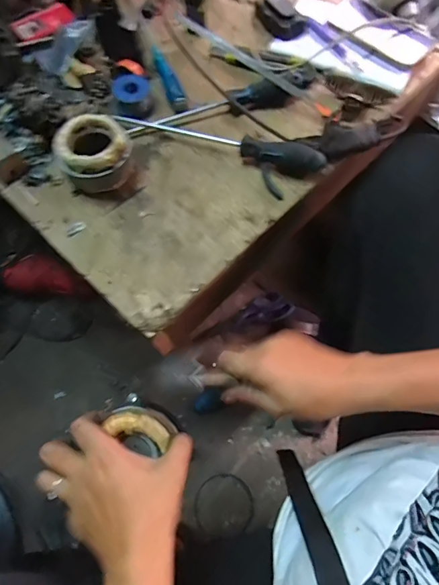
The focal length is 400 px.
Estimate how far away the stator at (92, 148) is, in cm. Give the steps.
Edge pixels: (51, 149), (132, 149)
Physical span across the line of sight ≈ 10.4 cm
Apparent span = 132 − 51 = 81 px
Depth = focal length × physical span ÷ apparent span = 400 × 10.4 ÷ 81 = 51.4 cm
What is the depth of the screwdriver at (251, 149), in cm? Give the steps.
Edge pixels: (116, 119), (314, 145)
Physical span across the line of sight ≈ 27.1 cm
Apparent span = √((314 − 116)² + (145 − 119)²) = 200 px
Depth = focal length × physical span ÷ apparent span = 400 × 27.1 ÷ 200 = 54.2 cm
